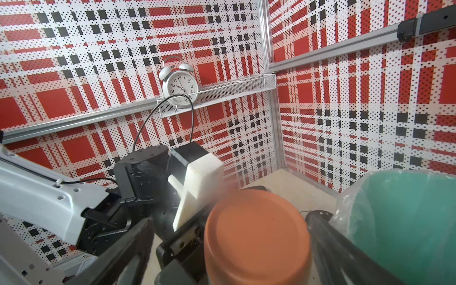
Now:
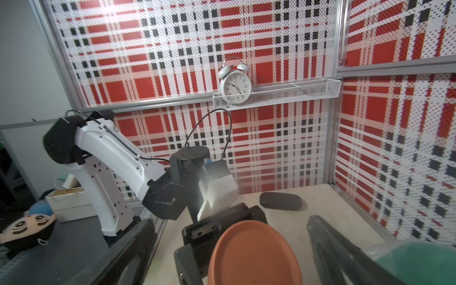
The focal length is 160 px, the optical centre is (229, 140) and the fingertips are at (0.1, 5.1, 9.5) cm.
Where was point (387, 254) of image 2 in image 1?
[359, 190]
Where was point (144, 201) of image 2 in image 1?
[80, 241]
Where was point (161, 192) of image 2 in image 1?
[106, 220]
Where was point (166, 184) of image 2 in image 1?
[112, 208]
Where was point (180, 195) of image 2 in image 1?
[137, 215]
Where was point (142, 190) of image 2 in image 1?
[73, 227]
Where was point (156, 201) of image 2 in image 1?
[101, 235]
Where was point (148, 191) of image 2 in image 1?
[84, 226]
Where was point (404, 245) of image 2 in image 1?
[366, 180]
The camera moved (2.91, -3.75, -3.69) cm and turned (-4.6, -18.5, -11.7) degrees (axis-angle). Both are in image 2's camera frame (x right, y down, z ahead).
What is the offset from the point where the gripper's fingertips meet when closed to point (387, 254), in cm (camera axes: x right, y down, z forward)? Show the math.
Match in image 1: (359, 190)
Lens distortion: small
Without the rotation = (359, 190) rotated by (4.6, 18.5, 11.7) degrees = (452, 234)
Disparity in x = 452 - 387 = 65 px
Pixels from centre = 452 - 229 = 223 px
Depth = (focal length * move right - pixels from centre * move ahead) / disparity = (160 * 2.91 - 223 * (-3.69)) / 65 = (465.6 - (-822.87)) / 65 = 1288.47 / 65 = 19.8 cm
Right of the camera: about 19.6 cm
Down from the camera: about 13.3 cm
From the fingertips = (right, down, depth) - fingertips = (19.6, 13.3, 19.8) - (0.1, 5.1, 9.5) = (19.5, 8.2, 10.3) cm
Between the fingers? no
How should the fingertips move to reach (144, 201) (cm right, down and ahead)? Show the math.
Match in image 1: (80, 241)
Lens distortion: small
Without the rotation = (80, 241) rotated by (4.6, 18.5, 11.7) degrees = (148, 186)
Disparity in y = 186 - 201 = -15 px
Pixels from centre = 186 - 140 = 46 px
Depth = (focal length * move down - pixels from centre * move ahead) / disparity = (160 * (-3.75) - 46 * (-3.69)) / (-15) = (-600 - (-169.74)) / (-15) = -430.26 / (-15) = 28.7 cm
Right of the camera: about -15.3 cm
Down from the camera: about 10.2 cm
From the fingertips = (right, down, depth) - fingertips = (-15.3, 10.2, 28.7) - (0.1, 5.1, 9.5) = (-15.4, 5.1, 19.2) cm
Between the fingers? no
